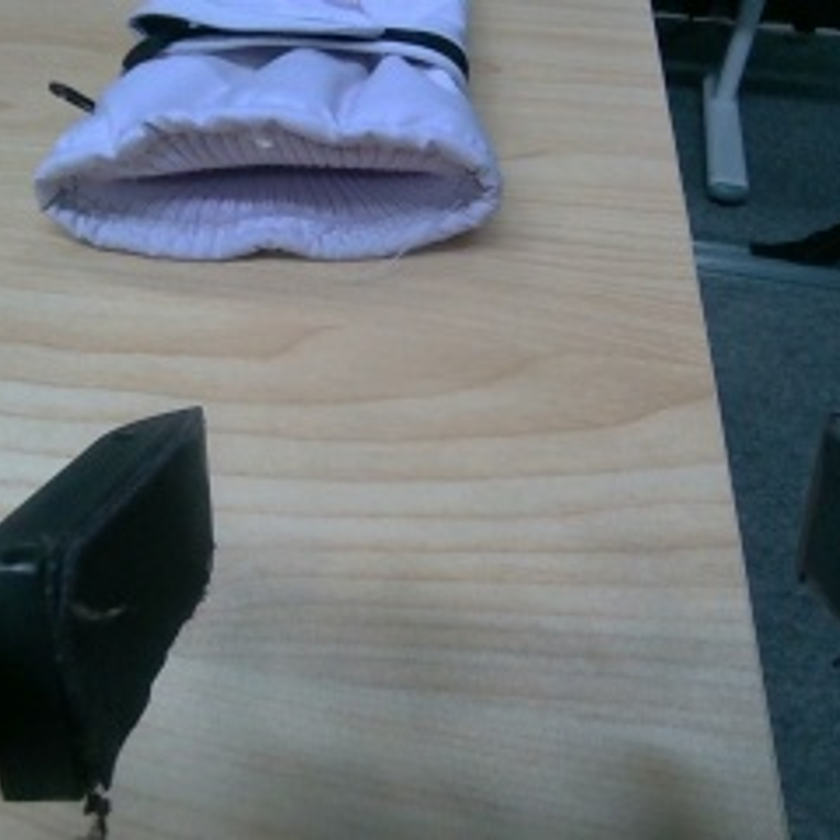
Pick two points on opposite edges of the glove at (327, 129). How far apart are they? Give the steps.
Actual size ≈ 10.4 cm
Opposite edges: (71, 129), (481, 129)
Size in pixels = 481 - 71 = 410 px
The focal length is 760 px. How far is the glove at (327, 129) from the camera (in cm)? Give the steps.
Depth = focal length · actual size / size in pixels = 760 · 10.4 / 410 = 19.3 cm
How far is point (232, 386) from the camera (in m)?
0.168
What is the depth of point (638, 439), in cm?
16.0
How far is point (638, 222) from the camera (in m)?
0.218
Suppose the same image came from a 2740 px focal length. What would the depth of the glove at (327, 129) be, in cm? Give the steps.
Depth = focal length · actual size / size in pixels = 2740 · 10.4 / 410 = 69.5 cm
